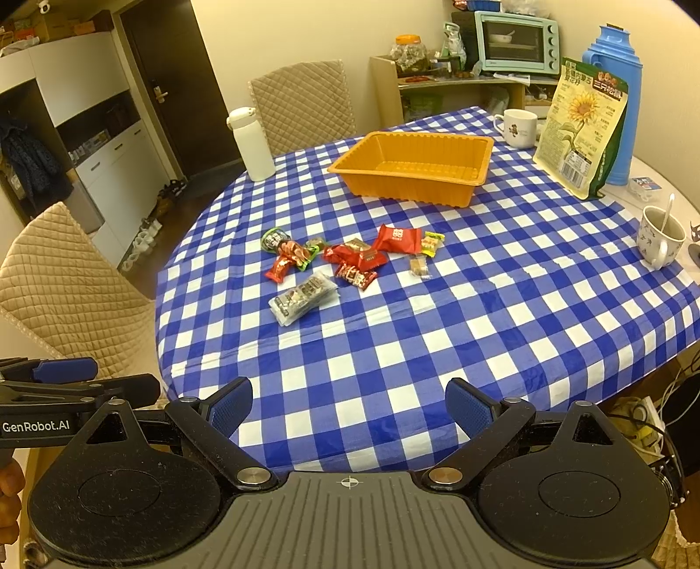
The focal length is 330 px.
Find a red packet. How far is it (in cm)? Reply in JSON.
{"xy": [392, 240], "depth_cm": 45.4}
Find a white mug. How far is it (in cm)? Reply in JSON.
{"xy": [519, 129], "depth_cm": 60.8}
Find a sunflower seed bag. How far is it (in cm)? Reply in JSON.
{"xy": [579, 143], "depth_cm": 44.9}
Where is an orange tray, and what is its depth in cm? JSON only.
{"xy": [419, 166], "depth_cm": 64.0}
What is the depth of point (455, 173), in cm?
59.9
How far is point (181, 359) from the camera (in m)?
0.411
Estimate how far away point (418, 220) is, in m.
0.510
